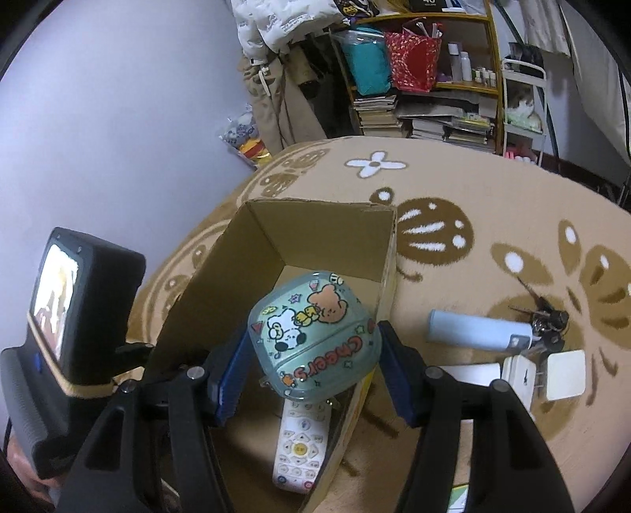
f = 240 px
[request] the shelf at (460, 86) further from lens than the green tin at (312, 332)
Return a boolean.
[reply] True
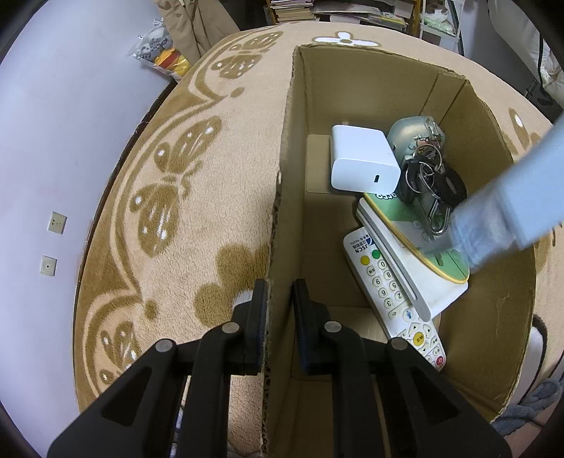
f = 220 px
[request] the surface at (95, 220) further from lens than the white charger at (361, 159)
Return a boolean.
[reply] True
